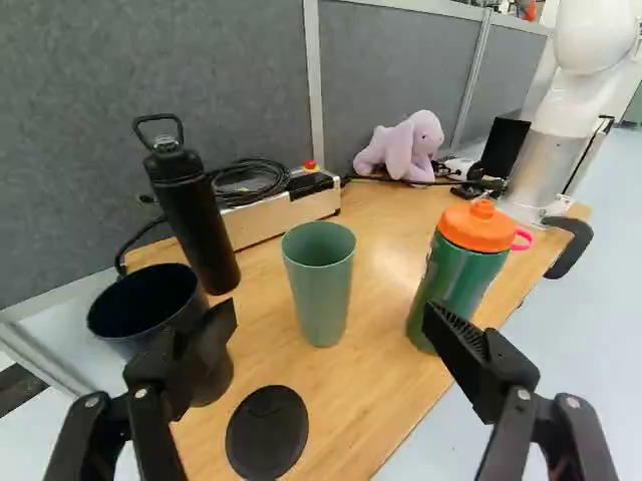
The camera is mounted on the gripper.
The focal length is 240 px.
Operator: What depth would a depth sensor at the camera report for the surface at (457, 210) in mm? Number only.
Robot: 245
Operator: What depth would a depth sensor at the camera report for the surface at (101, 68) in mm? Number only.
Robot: 406
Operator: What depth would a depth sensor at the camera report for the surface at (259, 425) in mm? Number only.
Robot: 270
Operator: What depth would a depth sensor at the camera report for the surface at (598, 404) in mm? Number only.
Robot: 856
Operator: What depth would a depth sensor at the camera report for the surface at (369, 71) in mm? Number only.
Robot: 728
